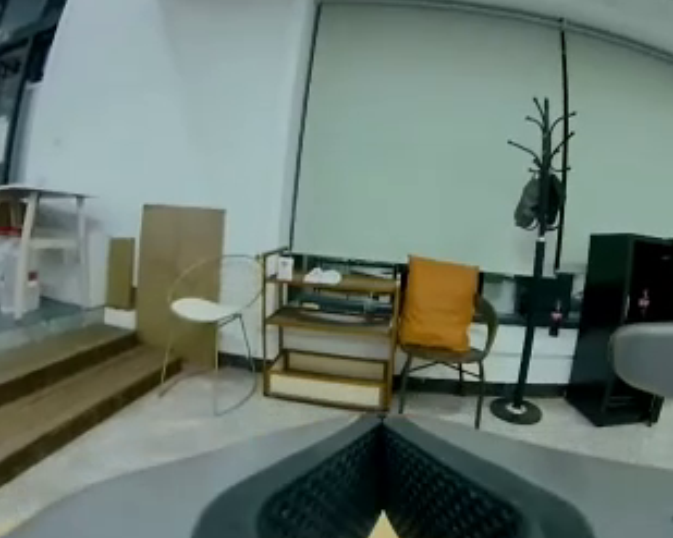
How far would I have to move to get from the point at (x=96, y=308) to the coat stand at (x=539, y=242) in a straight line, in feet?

9.2 feet

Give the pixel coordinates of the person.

person not found

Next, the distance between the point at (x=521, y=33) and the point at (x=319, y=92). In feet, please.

4.8 feet

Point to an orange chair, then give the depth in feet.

(x=438, y=310), 5.4 feet

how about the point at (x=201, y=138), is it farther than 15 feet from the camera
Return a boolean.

false

